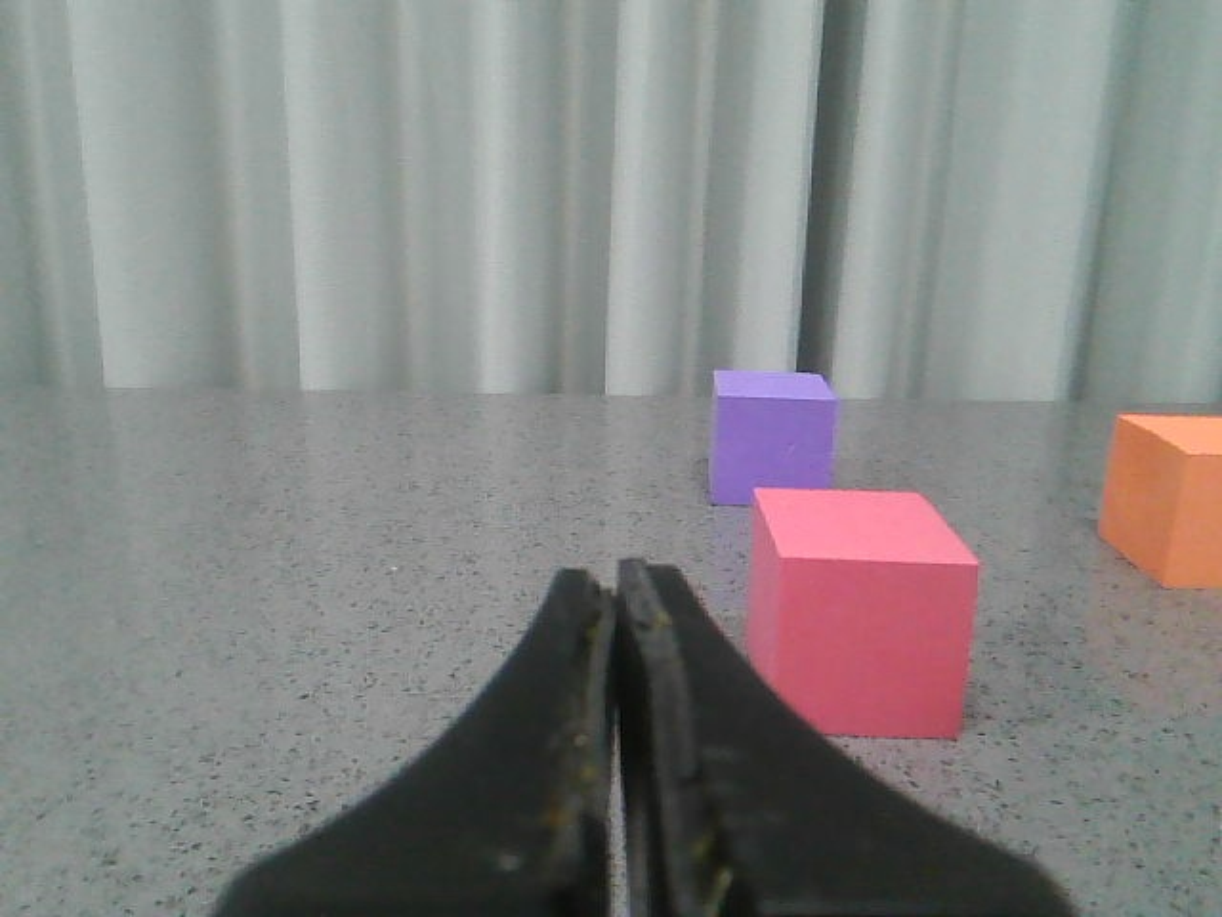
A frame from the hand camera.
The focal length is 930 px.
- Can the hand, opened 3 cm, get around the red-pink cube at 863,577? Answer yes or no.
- No.
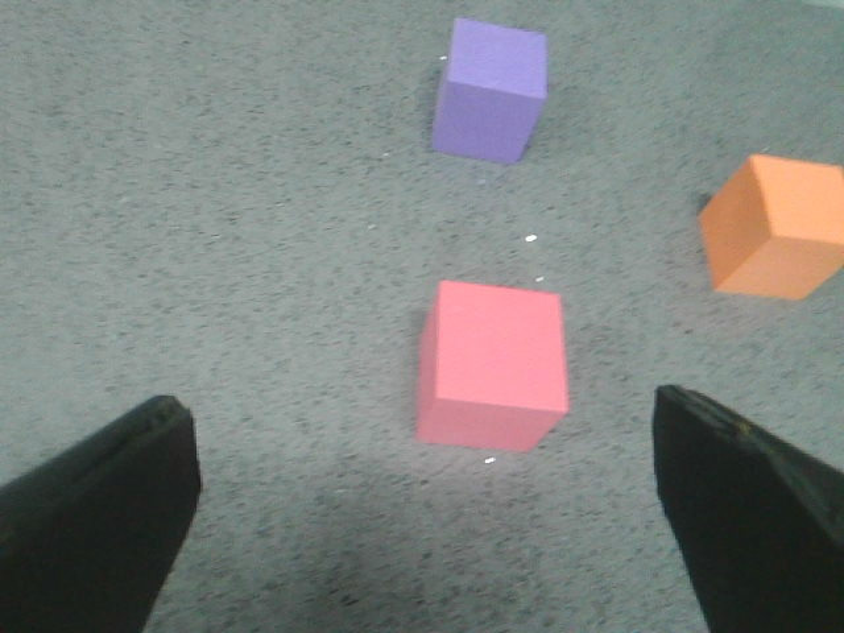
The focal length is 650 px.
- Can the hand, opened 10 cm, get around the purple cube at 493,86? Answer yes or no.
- Yes.
